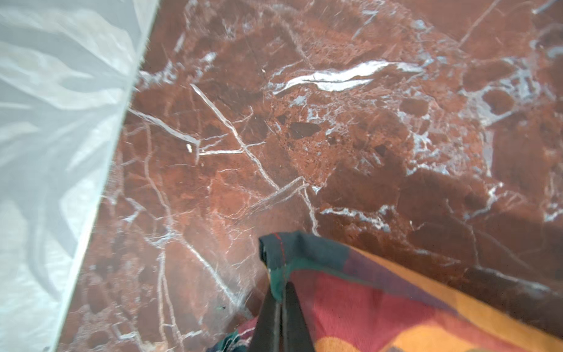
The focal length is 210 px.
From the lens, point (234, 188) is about 0.20 meters away.
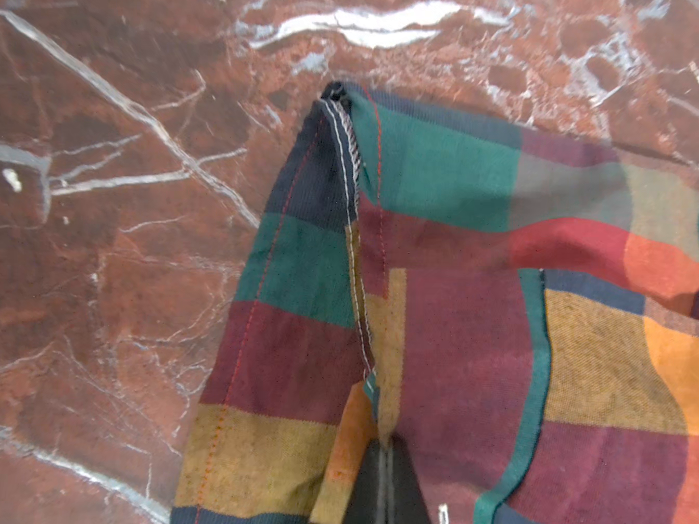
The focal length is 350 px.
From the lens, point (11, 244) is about 0.15 meters away.
